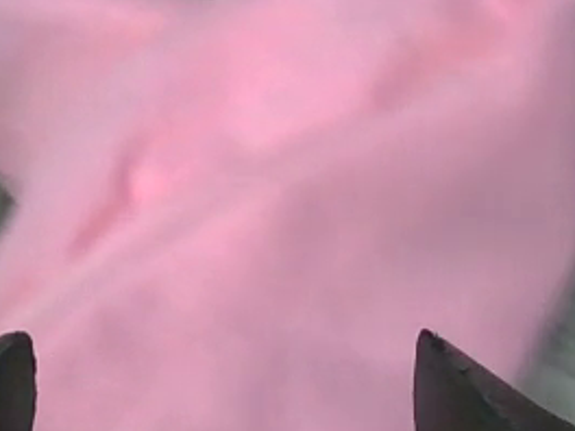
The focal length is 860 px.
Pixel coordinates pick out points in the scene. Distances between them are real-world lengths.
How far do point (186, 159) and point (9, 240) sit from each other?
0.064 m

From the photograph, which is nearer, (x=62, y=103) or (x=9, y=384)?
(x=9, y=384)

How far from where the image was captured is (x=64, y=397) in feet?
0.723

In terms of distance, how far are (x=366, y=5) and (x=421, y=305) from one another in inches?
3.49

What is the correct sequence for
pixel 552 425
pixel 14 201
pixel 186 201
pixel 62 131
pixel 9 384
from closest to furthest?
pixel 552 425
pixel 9 384
pixel 186 201
pixel 62 131
pixel 14 201

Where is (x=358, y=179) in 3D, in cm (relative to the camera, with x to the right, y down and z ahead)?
(1.9, -0.9, 23.1)

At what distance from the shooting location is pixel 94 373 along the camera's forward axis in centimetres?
22.3

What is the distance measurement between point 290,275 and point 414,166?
4.4 centimetres

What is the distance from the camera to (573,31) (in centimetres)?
23.9

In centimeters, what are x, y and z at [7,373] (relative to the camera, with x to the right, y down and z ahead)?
(-4.3, 2.4, 13.0)

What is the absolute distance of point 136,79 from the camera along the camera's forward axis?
0.880ft

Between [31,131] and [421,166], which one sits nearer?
[421,166]

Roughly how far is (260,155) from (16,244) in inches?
3.30

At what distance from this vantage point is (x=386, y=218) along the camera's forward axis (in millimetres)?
234

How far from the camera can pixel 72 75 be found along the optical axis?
0.941 feet

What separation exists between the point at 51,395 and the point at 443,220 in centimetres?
11.5

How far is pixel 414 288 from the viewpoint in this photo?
0.240m

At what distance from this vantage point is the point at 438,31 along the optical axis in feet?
0.799

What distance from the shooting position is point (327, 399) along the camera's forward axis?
237 mm

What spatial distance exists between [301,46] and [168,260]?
7.7cm

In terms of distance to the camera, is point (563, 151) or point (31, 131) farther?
point (31, 131)

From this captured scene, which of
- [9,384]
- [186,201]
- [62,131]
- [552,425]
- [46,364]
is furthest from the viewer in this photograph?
[62,131]

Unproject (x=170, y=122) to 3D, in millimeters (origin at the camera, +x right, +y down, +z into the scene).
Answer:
(-36, -28, 261)
